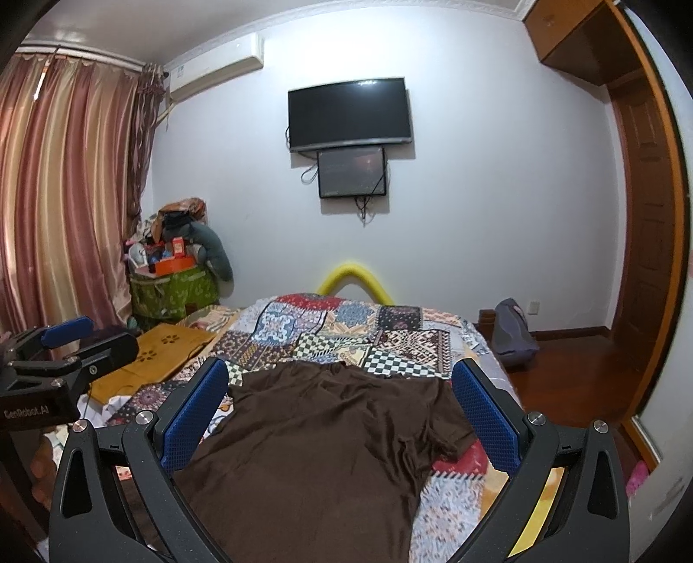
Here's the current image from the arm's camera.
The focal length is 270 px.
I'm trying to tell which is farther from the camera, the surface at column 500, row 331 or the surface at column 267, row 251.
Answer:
The surface at column 267, row 251.
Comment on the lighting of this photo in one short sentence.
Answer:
The room is lit softly and somewhat dimly, with the corners of the image falling into darkness.
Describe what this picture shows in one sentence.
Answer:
A gripper with blue textured pads reaches toward a dark brown short-sleeved garment spread on a bed with a patchwork-patterned cover, in a bedroom with striped curtains, an air conditioner and a wall-mounted screen.
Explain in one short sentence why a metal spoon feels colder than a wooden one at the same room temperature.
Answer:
Metal conducts heat away from your hand faster than wood does.
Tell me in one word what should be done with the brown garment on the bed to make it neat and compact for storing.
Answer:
Fold
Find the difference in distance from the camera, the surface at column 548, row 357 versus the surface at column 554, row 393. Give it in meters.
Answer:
0.30 m.
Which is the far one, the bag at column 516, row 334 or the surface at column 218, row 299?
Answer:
The surface at column 218, row 299.
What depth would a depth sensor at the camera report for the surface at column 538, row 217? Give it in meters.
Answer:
1.32 m.
